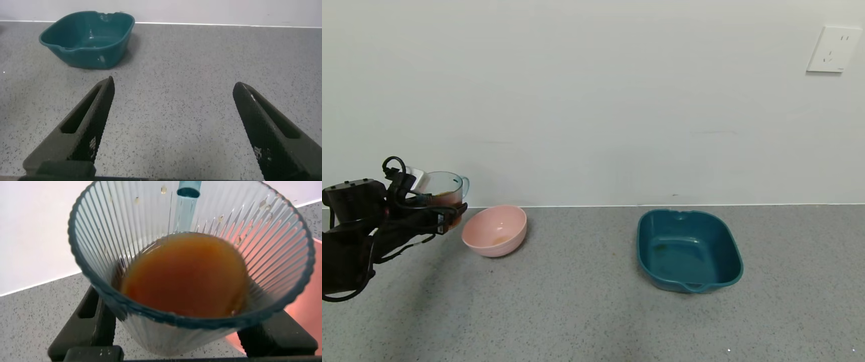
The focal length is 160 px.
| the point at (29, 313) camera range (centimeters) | 33.7 |
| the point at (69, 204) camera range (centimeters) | 22.9 |
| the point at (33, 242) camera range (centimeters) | 27.3 |
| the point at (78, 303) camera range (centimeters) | 31.5 |
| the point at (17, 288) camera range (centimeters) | 37.7 |
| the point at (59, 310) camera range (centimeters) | 31.9 |
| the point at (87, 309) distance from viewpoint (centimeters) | 8.1 |
